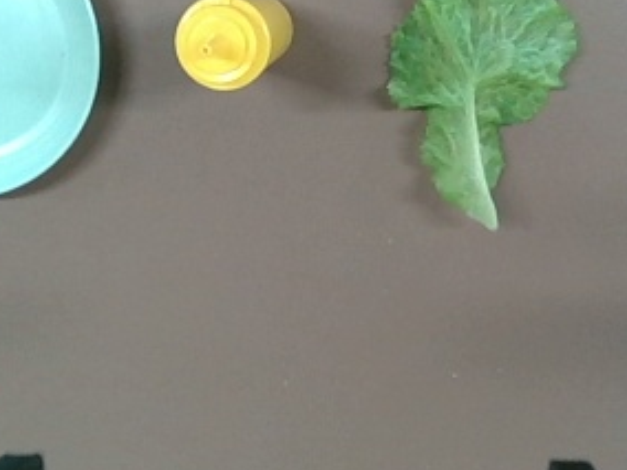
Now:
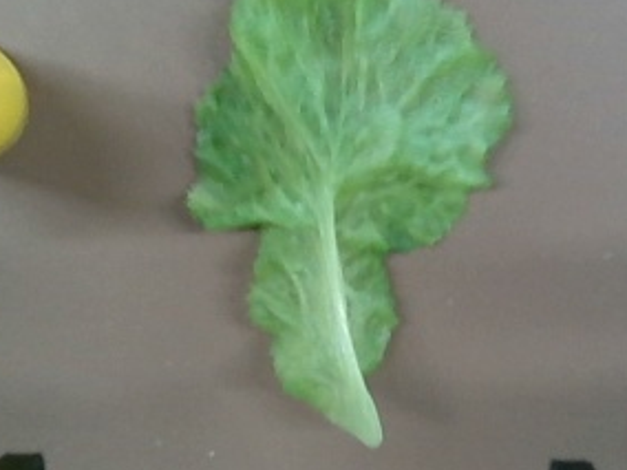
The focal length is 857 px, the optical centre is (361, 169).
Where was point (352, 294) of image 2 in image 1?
[481, 147]
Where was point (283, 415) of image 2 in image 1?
[433, 219]
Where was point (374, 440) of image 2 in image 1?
[493, 227]
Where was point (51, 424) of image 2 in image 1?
[297, 223]
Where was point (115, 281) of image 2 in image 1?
[339, 137]
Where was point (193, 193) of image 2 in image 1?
[389, 86]
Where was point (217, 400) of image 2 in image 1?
[395, 209]
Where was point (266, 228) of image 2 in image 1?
[432, 108]
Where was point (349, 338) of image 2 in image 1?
[482, 170]
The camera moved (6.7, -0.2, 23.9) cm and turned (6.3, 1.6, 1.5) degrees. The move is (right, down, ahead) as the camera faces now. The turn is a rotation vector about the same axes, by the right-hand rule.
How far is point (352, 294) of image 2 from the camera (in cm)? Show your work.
Same point in image 1: (481, 147)
Lens distortion: small
Corrected for the turn = (481, 147) rotated by (-6.3, -1.6, -1.5) degrees = (458, 238)
Shift in x = 458 − 352 = 106 px
Pixels from centre = 458 − 361 = 97 px
Depth = (focal length × move right − pixels from centre × move ahead) / shift = (857 × 6.7 − 97 × 23.9) / 106 = (5741.9 − 2318.3) / 106 = 3423.6 / 106 = 32.3 cm
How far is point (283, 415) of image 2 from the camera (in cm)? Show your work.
Same point in image 1: (433, 219)
Lens distortion: small
Corrected for the turn = (433, 219) rotated by (-6.3, -1.6, -1.5) degrees = (412, 313)
Shift in x = 412 − 283 = 129 px
Pixels from centre = 412 − 361 = 51 px
Depth = (focal length × move right − pixels from centre × move ahead) / shift = (857 × 6.7 − 51 × 23.9) / 129 = (5741.9 − 1218.9) / 129 = 4523 / 129 = 35.1 cm
